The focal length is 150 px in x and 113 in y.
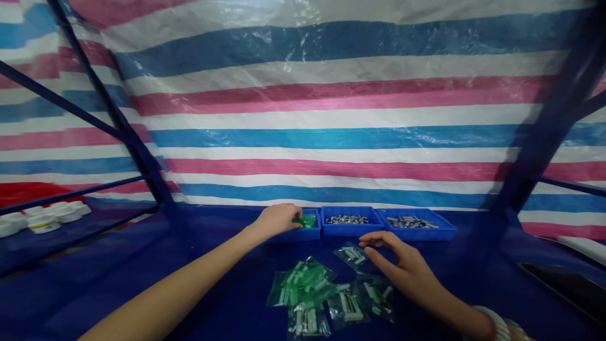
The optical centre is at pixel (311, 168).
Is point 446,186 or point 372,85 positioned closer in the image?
point 372,85

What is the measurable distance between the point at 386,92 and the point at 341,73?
11.7 cm

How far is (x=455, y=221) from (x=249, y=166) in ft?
2.506

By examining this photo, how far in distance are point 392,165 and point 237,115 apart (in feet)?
1.595

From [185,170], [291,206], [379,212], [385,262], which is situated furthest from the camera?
[185,170]

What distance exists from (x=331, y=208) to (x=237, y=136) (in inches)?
16.33

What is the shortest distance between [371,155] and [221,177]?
0.520 metres

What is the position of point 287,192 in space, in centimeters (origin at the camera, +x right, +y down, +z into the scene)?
(-8.6, 11.6, 54.9)

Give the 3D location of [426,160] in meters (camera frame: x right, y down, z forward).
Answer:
(0.321, -0.031, 0.424)

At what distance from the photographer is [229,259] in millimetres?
229

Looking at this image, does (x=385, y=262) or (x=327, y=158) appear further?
(x=327, y=158)

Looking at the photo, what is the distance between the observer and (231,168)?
1.744ft

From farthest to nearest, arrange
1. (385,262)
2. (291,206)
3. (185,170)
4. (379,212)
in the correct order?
(185,170) → (379,212) → (291,206) → (385,262)

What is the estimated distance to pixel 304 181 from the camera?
0.524 m

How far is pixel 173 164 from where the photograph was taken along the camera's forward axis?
0.568m

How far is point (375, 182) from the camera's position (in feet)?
1.614

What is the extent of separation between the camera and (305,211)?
0.430m

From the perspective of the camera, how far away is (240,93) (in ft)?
1.297

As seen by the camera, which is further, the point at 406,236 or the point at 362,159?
the point at 362,159

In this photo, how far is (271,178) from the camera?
532 millimetres

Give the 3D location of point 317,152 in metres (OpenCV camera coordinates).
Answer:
(0.019, -0.065, 0.457)

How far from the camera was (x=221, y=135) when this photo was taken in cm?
48.3

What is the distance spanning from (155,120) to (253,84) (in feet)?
1.246
